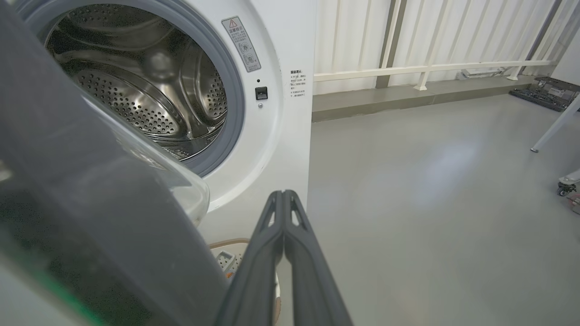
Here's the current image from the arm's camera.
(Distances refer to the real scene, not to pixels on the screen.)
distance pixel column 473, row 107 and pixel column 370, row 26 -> Estimated: 90.8 cm.
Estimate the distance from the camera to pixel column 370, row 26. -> 129.4 cm from the camera.
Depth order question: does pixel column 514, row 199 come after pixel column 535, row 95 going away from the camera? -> no
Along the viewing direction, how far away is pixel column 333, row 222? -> Roughly 71.9 cm from the viewpoint.
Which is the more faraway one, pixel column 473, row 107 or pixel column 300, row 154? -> Pixel column 473, row 107 is further.
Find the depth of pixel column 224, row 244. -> That's 50.8 cm.
